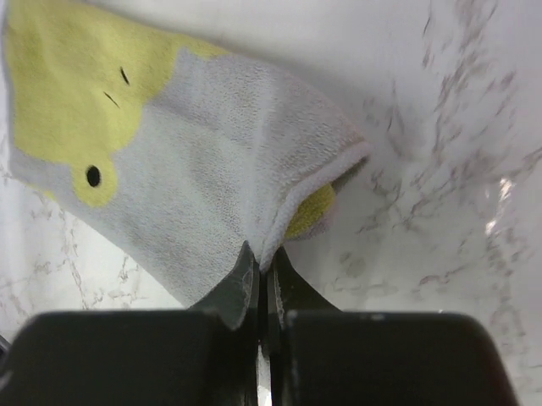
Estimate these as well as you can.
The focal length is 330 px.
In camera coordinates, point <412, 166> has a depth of 5 inches.
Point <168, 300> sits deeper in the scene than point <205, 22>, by 3 inches.
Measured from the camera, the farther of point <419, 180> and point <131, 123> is point <131, 123>.
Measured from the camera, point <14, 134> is 9 inches away.
